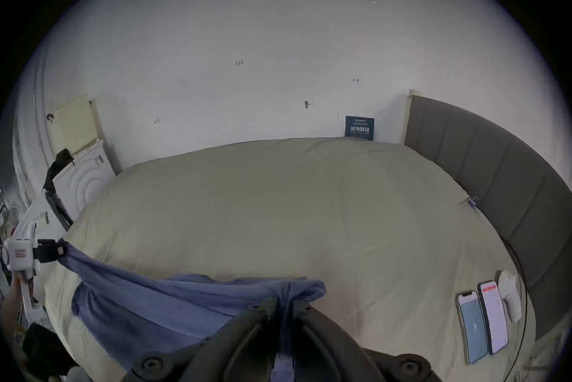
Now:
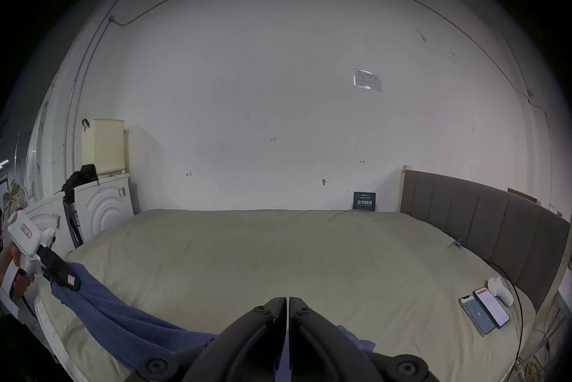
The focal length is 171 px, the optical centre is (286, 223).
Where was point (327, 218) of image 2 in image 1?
[306, 148]
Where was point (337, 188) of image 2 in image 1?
[325, 113]
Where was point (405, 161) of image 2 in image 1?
[412, 86]
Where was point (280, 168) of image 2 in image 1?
[252, 94]
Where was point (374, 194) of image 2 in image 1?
[372, 120]
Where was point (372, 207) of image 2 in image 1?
[369, 135]
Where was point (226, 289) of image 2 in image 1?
[158, 252]
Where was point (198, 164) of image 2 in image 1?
[164, 108]
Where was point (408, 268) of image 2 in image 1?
[395, 229]
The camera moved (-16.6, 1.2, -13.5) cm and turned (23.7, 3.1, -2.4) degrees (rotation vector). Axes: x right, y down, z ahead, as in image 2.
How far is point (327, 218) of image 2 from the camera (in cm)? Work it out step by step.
In image 1: (306, 148)
Lens distortion: small
With the camera's turn undone = (306, 148) rotated by (-23.7, -3.1, 2.4) degrees = (297, 224)
Disparity in x = 297 − 327 = -30 px
Pixels from centre = 297 − 286 = 11 px
Depth = (focal length × move right − pixels from centre × move ahead) ÷ disparity = (171 × (-16.6) − 11 × (-13.5)) ÷ (-30) = (-2838.6 − (-148.5)) ÷ (-30) = -2690.1 ÷ (-30) = 89.7 cm
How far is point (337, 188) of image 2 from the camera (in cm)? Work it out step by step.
In image 1: (325, 113)
Lens distortion: too large to triangulate
Depth ≈ 112.2 cm
